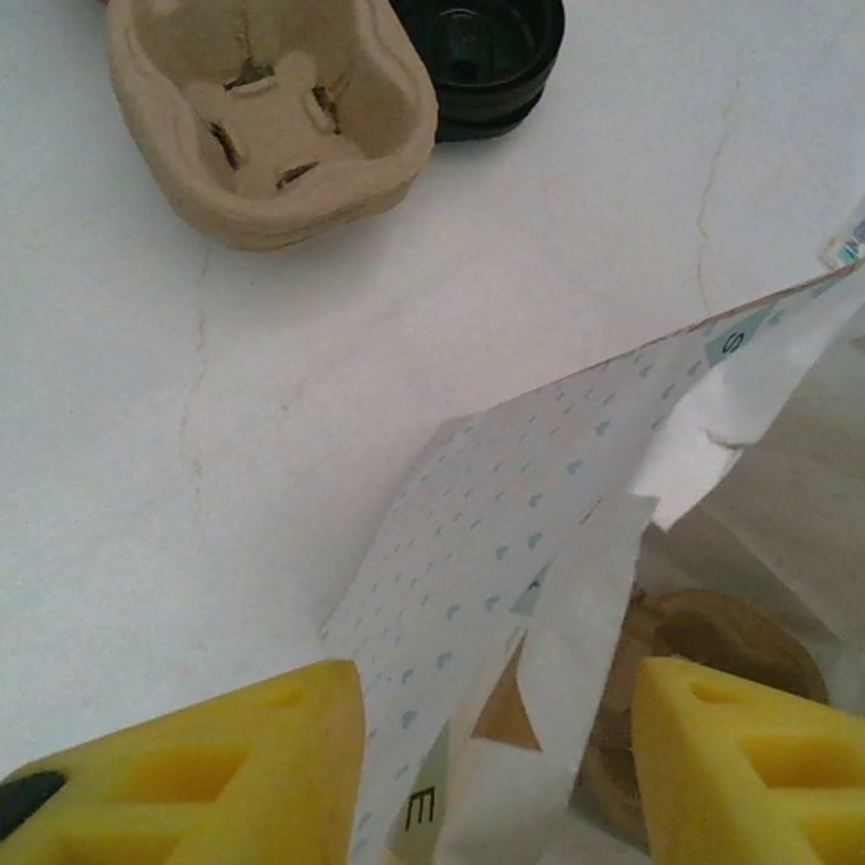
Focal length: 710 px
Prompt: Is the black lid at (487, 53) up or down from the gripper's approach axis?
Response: Up.

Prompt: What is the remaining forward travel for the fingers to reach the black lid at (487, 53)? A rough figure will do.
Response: 304 millimeters.

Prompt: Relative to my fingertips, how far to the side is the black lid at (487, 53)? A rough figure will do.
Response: Left 3 millimeters.

